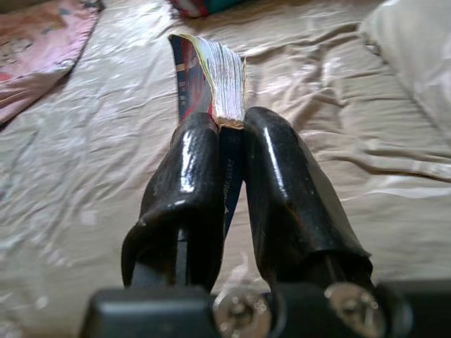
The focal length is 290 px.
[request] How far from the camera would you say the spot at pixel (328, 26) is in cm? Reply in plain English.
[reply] About 69.5 centimeters.
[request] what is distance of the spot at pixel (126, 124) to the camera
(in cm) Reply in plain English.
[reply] Estimated at 66.3 centimeters.
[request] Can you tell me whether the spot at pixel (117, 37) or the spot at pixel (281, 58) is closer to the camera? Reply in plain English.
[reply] The spot at pixel (281, 58) is closer.
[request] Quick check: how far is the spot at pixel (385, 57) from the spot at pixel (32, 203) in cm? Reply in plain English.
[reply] roughly 78.3 centimeters
